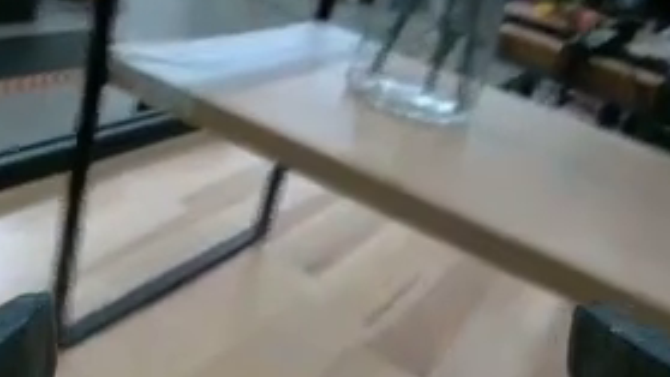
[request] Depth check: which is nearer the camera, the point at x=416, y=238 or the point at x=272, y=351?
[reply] the point at x=272, y=351
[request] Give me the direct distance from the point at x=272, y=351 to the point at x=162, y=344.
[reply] 5.9 cm
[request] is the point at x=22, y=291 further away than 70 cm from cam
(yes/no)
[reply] no
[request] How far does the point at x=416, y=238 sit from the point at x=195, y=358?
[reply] 25.2 cm
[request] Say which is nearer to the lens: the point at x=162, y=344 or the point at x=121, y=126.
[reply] the point at x=162, y=344
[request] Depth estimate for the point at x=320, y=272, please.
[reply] 50.4 cm
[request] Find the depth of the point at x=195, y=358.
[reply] 38.5 cm
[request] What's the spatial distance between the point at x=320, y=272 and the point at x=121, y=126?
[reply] 19.8 cm
